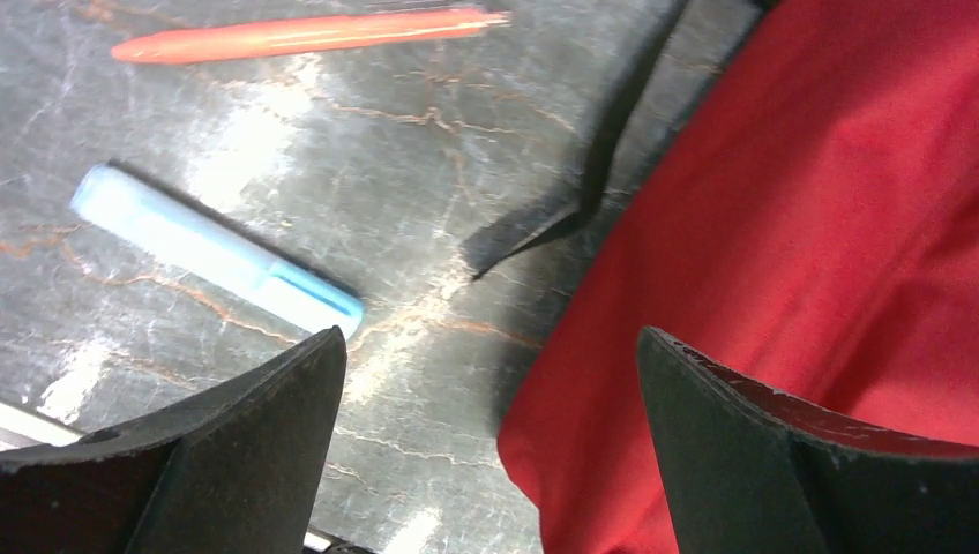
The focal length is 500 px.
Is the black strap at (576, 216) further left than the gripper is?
no

